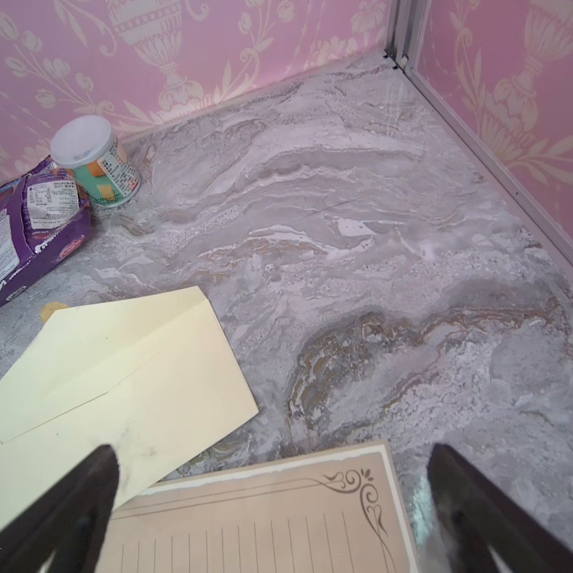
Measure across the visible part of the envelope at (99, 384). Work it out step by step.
True span: about 17.1 cm
Opposite edges: (80, 306), (128, 499)
Span in the image = sqrt((128 - 80)^2 + (499 - 306)^2) = 199 px
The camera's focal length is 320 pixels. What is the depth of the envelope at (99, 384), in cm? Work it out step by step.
Distance = focal length * true span / span in the image = 320 * 17.1 / 199 = 27.5 cm
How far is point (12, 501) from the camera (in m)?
0.25
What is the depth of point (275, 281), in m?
0.30
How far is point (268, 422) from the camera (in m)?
0.25
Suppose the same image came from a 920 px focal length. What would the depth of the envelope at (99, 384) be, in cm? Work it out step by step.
Distance = focal length * true span / span in the image = 920 * 17.1 / 199 = 79.1 cm
